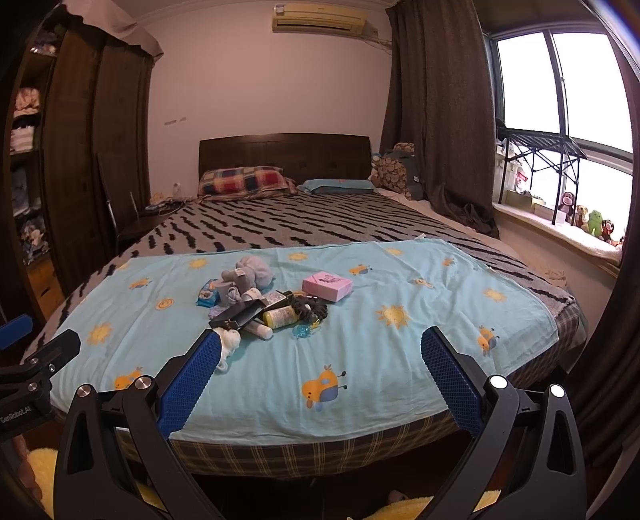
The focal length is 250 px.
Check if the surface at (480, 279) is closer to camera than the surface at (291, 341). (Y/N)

N

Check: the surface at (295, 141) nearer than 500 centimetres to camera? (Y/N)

Y

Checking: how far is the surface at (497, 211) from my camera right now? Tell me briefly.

The depth of the surface at (497, 211) is 105.6 centimetres.

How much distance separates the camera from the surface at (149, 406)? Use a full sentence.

From the look of it, the surface at (149, 406) is 5.4 centimetres from the camera.

